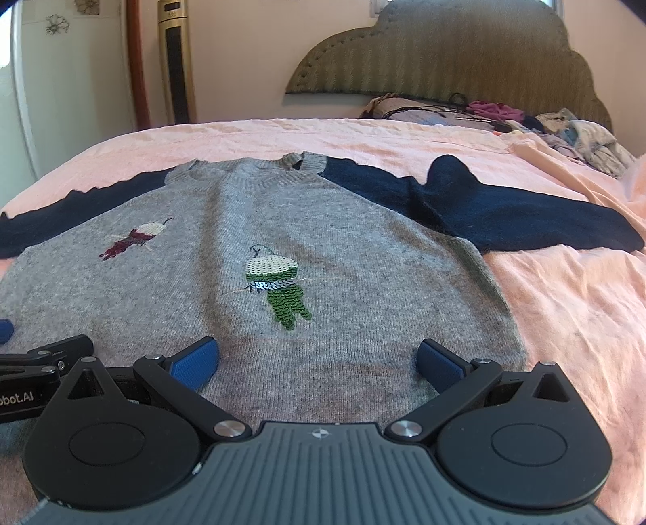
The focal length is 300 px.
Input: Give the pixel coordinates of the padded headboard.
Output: (444, 61)
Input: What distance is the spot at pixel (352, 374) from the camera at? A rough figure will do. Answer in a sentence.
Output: The spot at pixel (352, 374) appears at a camera distance of 5 in.
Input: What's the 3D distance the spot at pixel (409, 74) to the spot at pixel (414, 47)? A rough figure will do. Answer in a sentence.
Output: The actual distance between the spot at pixel (409, 74) and the spot at pixel (414, 47) is close to 6 in.
